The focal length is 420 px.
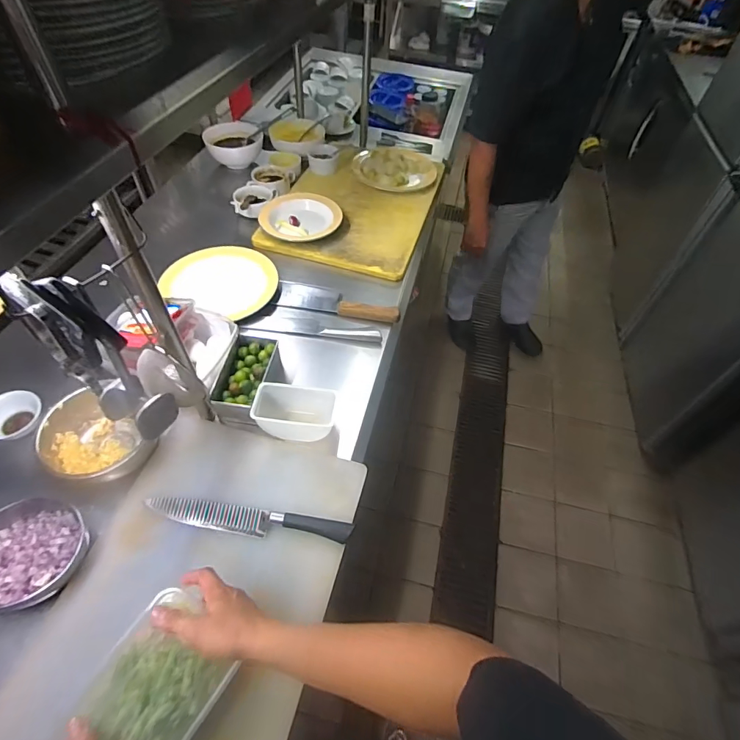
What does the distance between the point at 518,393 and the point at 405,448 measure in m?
0.604

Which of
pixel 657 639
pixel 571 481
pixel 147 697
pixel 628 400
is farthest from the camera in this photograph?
pixel 628 400

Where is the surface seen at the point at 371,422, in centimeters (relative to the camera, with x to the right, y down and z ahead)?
(0.2, 9.7, 77.8)

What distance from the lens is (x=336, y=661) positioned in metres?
0.418

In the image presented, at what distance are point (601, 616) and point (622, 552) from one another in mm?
228

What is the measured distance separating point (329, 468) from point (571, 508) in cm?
116.9

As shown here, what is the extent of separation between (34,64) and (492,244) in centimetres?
149.5

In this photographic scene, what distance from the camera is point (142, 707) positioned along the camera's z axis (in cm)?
42.8

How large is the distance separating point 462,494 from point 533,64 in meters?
1.361

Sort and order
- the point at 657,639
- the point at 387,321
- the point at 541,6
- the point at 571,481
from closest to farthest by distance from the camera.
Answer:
the point at 387,321, the point at 541,6, the point at 657,639, the point at 571,481

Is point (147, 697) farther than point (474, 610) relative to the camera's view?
No

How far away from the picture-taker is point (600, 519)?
1.468m

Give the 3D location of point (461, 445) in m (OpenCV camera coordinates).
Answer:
(0.358, 0.294, 1.634)

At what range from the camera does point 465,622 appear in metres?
1.272

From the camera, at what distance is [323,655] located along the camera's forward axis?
419 millimetres

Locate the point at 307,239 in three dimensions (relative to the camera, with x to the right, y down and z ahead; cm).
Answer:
(-15.6, -32.5, 104.5)

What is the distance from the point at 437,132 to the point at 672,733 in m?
2.042

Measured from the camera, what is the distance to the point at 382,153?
1277mm

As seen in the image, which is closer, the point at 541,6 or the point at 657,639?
the point at 541,6

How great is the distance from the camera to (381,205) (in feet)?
3.862

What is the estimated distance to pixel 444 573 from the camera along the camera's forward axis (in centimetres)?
136.6

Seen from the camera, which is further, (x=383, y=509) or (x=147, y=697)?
(x=383, y=509)

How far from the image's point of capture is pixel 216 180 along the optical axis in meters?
1.289
